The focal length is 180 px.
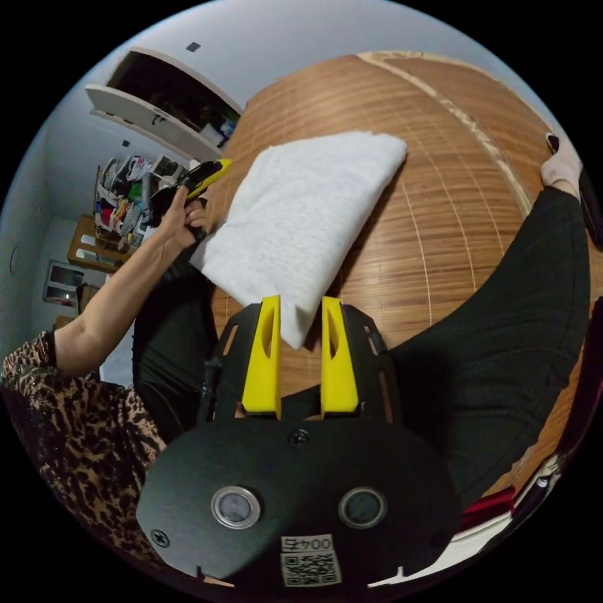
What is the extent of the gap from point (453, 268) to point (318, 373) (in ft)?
1.070

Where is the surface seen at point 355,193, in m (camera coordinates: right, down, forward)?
(0.098, -0.208, 0.274)

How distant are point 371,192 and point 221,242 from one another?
38.7cm

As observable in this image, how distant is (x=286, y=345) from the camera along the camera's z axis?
0.378m

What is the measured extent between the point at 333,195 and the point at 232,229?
27.9 centimetres

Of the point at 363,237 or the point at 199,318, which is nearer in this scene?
the point at 363,237

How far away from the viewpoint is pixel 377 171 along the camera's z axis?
265 mm

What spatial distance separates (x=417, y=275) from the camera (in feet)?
0.878

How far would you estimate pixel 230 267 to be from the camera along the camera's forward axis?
0.394 meters

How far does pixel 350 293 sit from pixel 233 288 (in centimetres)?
25.7

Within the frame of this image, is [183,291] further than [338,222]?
Yes

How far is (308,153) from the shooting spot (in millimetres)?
351

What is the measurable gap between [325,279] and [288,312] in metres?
0.085

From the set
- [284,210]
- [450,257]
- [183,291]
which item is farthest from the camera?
[183,291]

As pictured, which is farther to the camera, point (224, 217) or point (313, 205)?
point (224, 217)

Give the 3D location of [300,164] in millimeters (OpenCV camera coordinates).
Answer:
(-4, -353, 354)

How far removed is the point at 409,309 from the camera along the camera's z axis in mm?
271

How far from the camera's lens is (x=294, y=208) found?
327 millimetres

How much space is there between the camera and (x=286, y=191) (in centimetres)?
35.2

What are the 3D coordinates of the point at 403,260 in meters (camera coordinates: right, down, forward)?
(0.183, -0.085, 0.281)

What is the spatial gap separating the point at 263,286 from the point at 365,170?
31.2cm

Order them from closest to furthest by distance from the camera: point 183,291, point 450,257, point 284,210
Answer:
point 450,257 → point 284,210 → point 183,291

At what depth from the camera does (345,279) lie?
0.333 m
